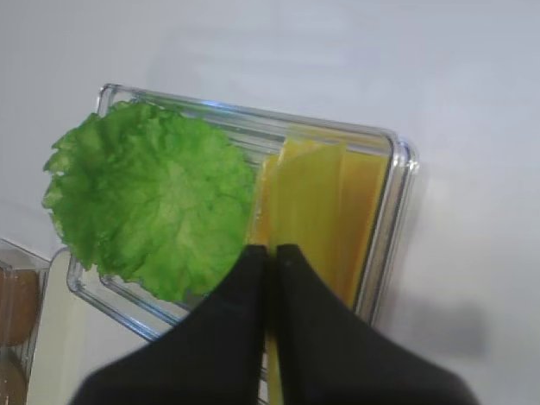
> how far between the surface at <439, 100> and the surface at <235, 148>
11.7 centimeters
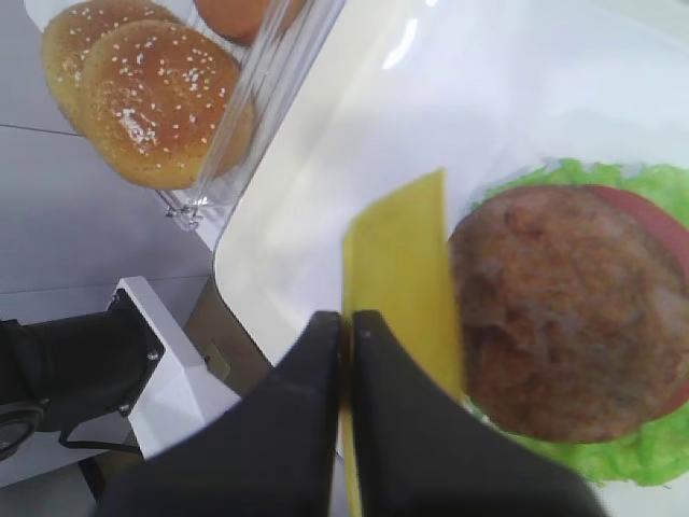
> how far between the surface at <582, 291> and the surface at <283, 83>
20.7 centimeters
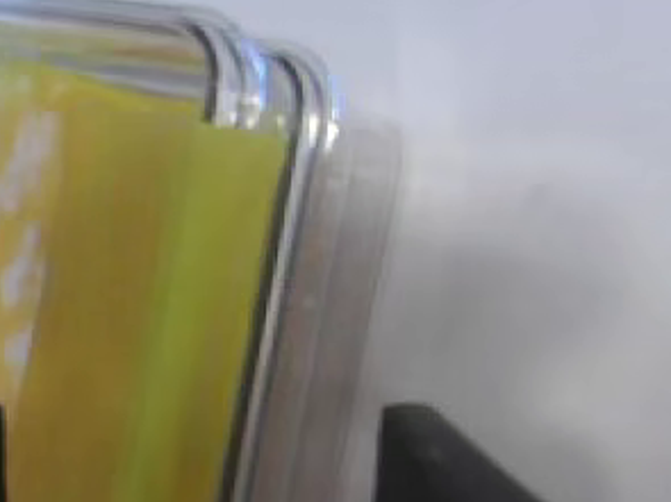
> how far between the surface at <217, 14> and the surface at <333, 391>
7.4 centimeters
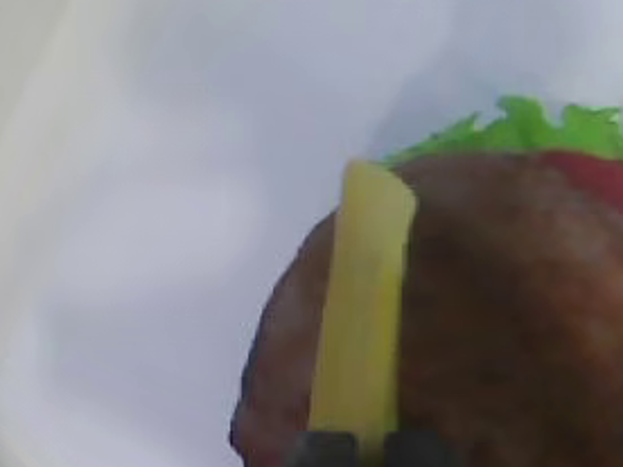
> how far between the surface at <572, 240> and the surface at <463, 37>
7.0 centimeters
